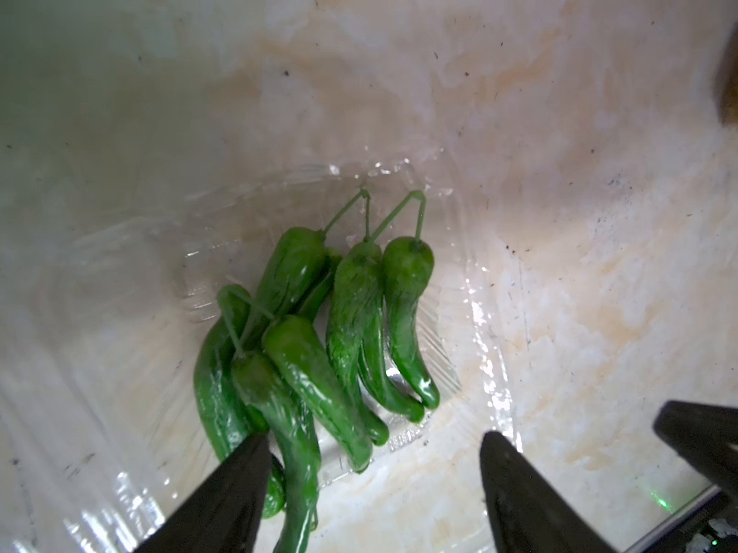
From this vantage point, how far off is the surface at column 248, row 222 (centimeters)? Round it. ~14 centimeters.
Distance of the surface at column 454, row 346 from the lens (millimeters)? ~184 millimeters.
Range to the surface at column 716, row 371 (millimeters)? ~259 millimeters.
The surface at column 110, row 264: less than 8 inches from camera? Yes.
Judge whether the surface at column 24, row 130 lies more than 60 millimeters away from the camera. Yes.
